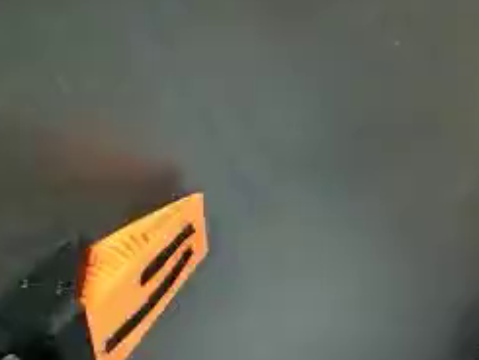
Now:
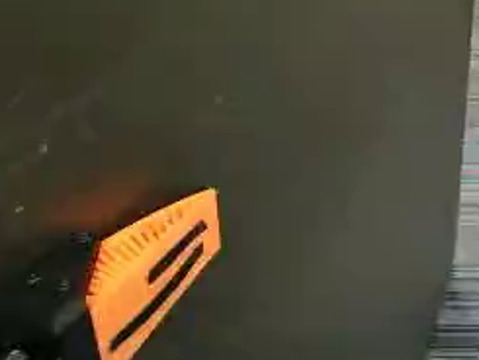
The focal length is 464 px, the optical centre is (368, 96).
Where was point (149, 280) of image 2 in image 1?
on the gripper
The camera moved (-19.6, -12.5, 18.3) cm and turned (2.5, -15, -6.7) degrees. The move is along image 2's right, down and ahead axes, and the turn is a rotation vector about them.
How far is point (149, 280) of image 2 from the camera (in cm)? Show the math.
Match in image 1: it moves with the camera, so can't triangulate
Estimated depth ~ 14.7 cm
